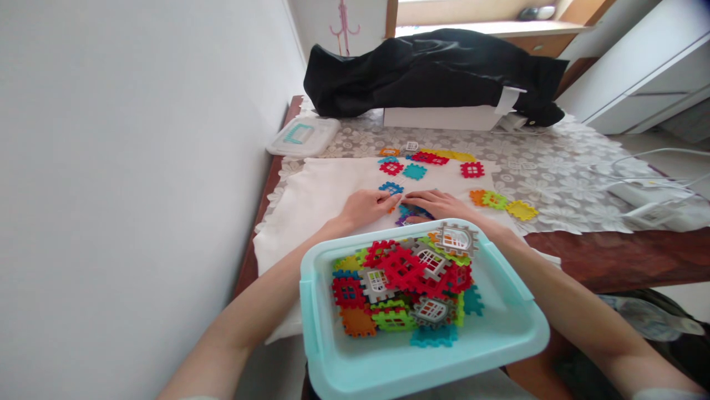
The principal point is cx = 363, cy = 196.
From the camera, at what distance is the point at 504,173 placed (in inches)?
17.90

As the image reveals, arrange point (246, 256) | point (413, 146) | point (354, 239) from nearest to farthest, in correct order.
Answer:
1. point (354, 239)
2. point (246, 256)
3. point (413, 146)

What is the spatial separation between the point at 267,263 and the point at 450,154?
55.7 cm

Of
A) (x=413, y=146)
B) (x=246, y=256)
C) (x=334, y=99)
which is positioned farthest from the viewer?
(x=334, y=99)

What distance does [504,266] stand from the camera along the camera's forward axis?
20.2 centimetres

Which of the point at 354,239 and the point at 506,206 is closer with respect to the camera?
the point at 354,239

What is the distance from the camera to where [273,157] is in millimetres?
520

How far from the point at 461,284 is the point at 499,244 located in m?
0.101

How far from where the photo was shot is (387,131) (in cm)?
58.0

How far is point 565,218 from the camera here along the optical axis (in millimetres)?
376

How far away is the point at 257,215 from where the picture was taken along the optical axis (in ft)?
1.321

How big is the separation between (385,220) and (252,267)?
283 mm

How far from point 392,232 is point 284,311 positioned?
20.4 cm

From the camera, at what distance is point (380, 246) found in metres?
0.240

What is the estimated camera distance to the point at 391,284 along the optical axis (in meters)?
0.228

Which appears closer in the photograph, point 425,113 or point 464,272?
point 464,272

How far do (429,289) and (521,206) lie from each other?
13.47 inches

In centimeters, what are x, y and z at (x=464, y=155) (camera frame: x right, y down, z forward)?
(28.1, -15.1, 49.0)

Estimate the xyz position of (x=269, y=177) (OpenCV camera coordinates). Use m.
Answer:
(-0.254, -0.068, 0.474)

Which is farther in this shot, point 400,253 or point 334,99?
point 334,99

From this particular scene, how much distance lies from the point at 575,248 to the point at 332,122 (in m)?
0.750

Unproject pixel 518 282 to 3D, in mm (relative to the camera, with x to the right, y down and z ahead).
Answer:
(171, 126, 194)

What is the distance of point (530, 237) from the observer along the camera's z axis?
0.358m
